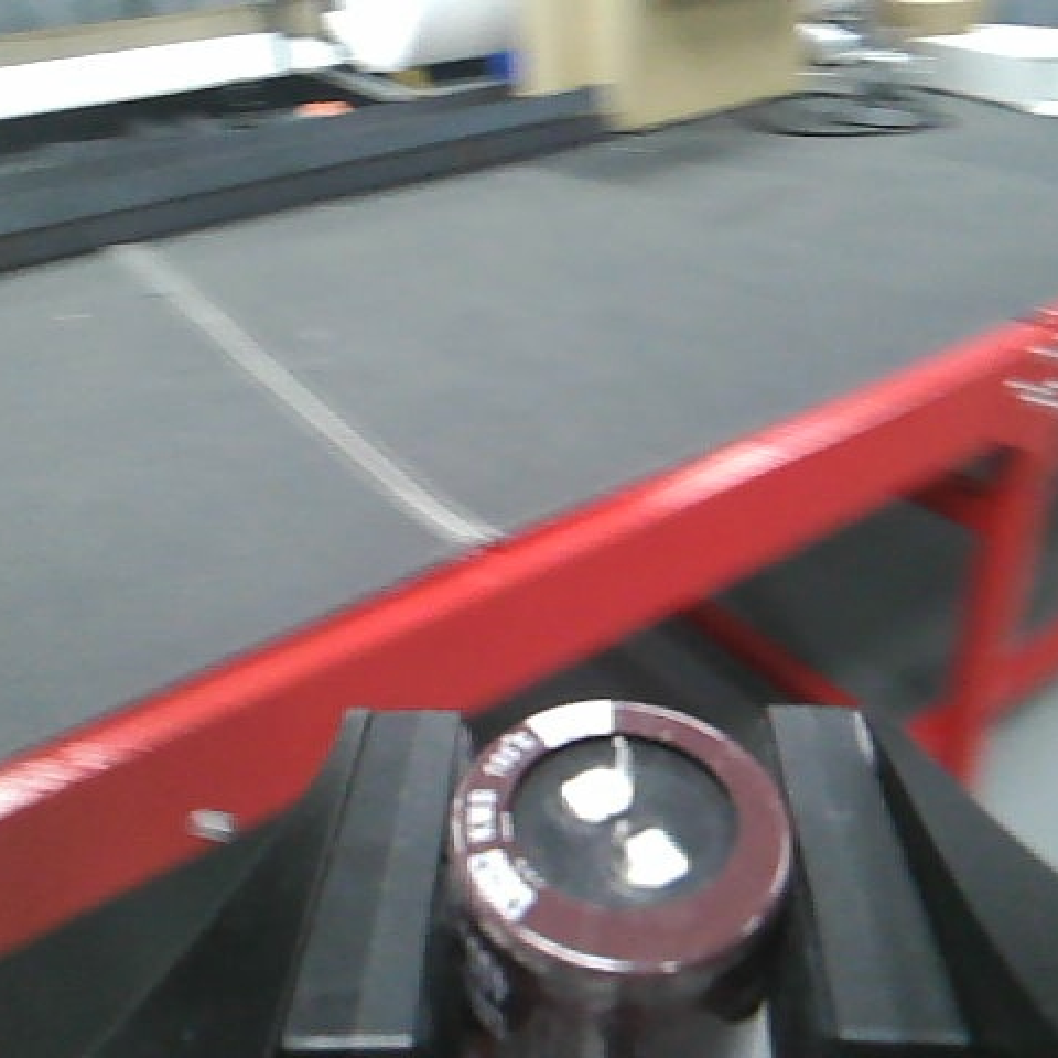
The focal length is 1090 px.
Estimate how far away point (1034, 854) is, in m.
0.091
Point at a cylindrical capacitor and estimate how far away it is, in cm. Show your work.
Position in the image: (622, 836)
Edges: (452, 879), (785, 879)
Size in pixels = 785 - 452 = 333 px
Real size ≈ 2.8 cm
Depth = focal length · real size / size in pixels = 1090 · 2.8 / 333 = 9.2 cm
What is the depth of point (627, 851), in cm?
9.6
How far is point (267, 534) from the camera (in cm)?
74.7
